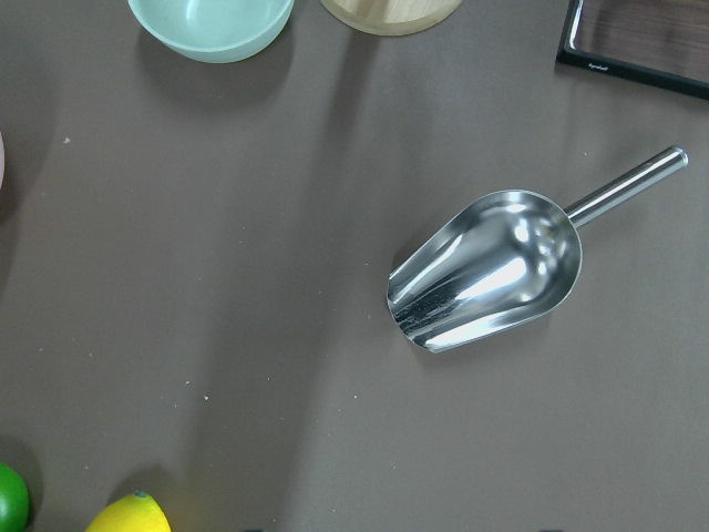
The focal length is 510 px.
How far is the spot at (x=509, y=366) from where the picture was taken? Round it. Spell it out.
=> forty centimetres
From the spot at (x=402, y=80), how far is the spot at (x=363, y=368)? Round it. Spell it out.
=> twenty-four centimetres
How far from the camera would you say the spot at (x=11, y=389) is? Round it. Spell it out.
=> forty-one centimetres
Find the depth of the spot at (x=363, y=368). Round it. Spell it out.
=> forty-one centimetres
